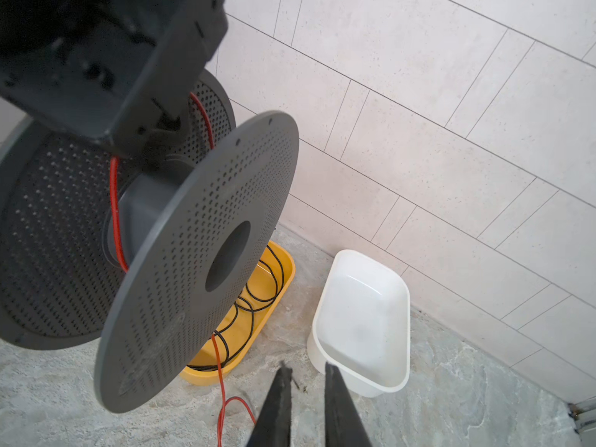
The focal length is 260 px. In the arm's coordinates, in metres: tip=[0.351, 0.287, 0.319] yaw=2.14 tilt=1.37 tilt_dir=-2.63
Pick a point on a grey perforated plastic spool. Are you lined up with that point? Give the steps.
Grey perforated plastic spool: at (199, 242)
Going straight down, the gripper lands: below the image
Gap right in the image ~ -0.053 m
Gap up in the image ~ 0.049 m
Image right, in the arm's axes = (cos(yaw), sin(yaw)) = (cos(2.14), sin(2.14)) = (-0.539, 0.842)
Image up, in the arm's axes = (-sin(yaw), cos(yaw)) = (-0.842, -0.539)
Move = gap right * image right + gap up * image up = -0.053 * (-0.539, 0.842) + 0.049 * (-0.842, -0.539) = (-0.013, -0.071) m
Goal = tip + move = (0.351, 0.287) + (-0.013, -0.071) = (0.338, 0.216) m
Distance to move = sqrt((-0.013)**2 + (-0.071)**2) = 0.072 m
Lined up (within 0.02 m)? 0.072 >= 0.02, so no
